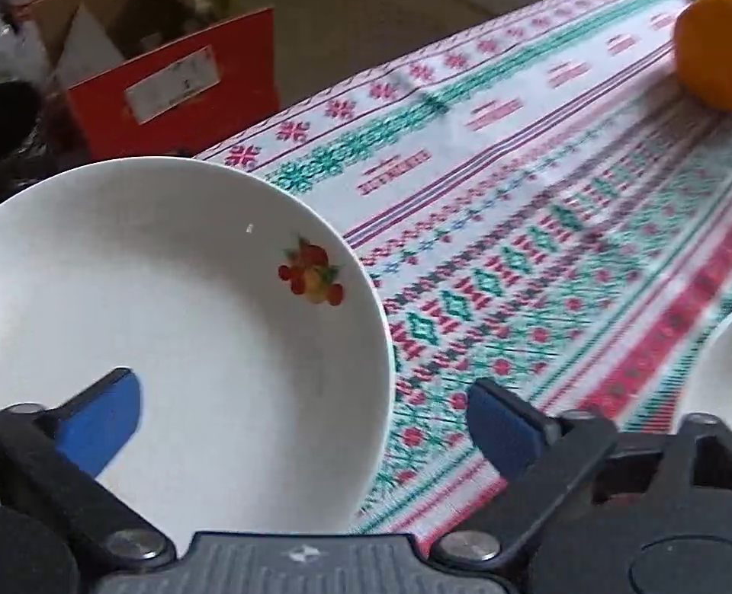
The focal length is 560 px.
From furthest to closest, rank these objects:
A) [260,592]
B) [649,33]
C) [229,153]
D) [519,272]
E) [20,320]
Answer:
[649,33] → [229,153] → [519,272] → [20,320] → [260,592]

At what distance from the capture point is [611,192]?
0.861ft

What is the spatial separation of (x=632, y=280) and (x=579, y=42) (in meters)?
0.187

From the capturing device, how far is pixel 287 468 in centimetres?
16.3

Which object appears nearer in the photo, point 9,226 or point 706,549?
point 706,549

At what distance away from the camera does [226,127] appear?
32.85 inches

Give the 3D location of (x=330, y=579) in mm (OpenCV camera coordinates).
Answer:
(-3, 30, 55)

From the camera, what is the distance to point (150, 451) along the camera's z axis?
0.169 metres

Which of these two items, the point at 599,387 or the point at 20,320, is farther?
the point at 599,387

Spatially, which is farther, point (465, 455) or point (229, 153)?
point (229, 153)

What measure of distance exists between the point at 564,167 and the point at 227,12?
1.029m

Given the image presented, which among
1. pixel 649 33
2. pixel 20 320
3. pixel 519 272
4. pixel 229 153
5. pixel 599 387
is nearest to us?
pixel 20 320

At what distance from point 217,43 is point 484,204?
59.4cm

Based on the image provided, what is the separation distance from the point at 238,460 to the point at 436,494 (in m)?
0.068

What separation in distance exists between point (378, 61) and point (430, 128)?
3.492 ft

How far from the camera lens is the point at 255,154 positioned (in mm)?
263

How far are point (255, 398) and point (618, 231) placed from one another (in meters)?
0.181

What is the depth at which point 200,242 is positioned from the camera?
0.653 feet

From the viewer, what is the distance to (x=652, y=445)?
0.086 m

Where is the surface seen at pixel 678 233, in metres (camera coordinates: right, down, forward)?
(0.156, -0.028, 0.251)

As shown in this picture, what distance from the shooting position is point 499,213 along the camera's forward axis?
0.251 metres

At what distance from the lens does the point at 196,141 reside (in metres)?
0.819

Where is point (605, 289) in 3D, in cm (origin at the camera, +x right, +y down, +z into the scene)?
(10.5, -0.2, 23.2)
